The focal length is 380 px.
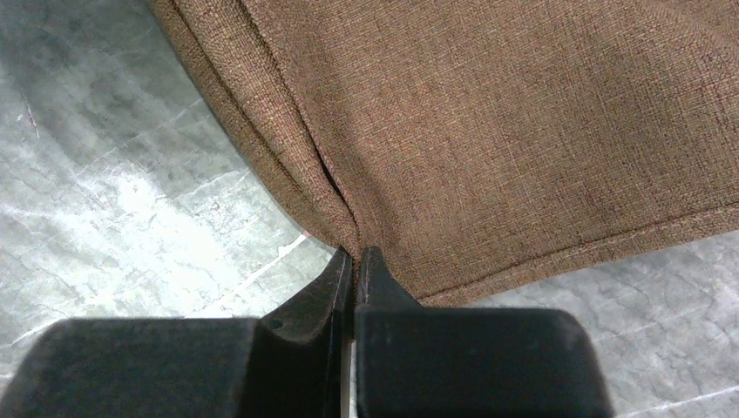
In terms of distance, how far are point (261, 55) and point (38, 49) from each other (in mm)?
89

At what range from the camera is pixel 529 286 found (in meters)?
0.160

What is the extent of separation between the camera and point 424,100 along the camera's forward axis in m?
0.146

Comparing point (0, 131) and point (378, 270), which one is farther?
point (0, 131)

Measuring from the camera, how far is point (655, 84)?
5.52 inches

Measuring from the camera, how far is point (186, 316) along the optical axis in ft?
0.512

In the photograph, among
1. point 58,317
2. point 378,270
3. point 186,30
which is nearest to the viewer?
point 378,270

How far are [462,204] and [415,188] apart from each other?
2.0 centimetres

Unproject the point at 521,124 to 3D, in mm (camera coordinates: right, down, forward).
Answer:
(57, -32, 148)

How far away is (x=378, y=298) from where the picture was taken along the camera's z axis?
0.292 feet

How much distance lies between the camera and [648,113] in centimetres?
14.3

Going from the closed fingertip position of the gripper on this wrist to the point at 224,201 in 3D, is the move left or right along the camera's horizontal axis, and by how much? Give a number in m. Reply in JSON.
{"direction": "left", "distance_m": 0.055}

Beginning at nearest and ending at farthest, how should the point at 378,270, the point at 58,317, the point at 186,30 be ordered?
the point at 378,270 → the point at 186,30 → the point at 58,317

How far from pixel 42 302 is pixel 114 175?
2.44 inches

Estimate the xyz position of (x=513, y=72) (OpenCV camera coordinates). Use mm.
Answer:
(53, -52, 144)

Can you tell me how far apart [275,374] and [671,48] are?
0.560 ft

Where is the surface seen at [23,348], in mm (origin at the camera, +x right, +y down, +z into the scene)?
(-147, 59, 156)

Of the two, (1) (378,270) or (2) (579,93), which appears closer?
(1) (378,270)

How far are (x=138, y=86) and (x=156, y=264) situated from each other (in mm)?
70

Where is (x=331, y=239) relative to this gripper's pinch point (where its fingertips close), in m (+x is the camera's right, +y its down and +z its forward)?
(-0.012, -0.006, 0.002)

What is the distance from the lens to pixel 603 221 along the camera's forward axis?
15.3 cm

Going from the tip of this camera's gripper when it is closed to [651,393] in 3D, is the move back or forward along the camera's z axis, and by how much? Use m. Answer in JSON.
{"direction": "forward", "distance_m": 0.019}

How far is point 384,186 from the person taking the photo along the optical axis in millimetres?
150

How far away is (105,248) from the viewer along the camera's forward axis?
152mm

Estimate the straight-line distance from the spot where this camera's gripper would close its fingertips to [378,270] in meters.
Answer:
0.038

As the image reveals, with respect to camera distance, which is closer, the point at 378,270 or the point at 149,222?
the point at 378,270

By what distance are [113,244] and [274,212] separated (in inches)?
2.63
